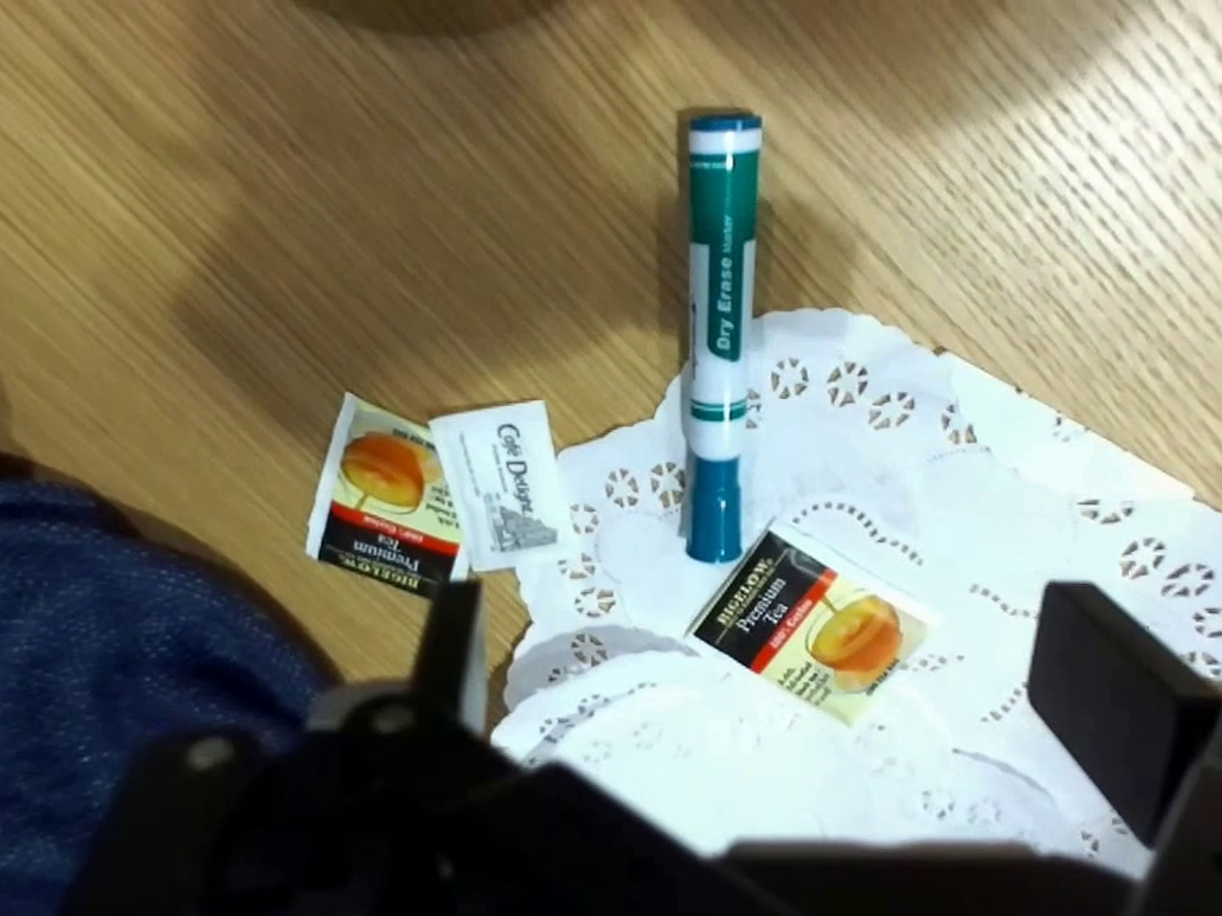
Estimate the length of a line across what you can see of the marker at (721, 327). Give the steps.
Actual size: about 13.4 cm
Edges: (718, 562), (725, 114)
Size in the image = sqrt((725 - 718)^2 + (562 - 114)^2) = 448 px
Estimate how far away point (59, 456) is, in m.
0.364
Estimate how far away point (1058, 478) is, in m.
0.304
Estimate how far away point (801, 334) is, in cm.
30.0
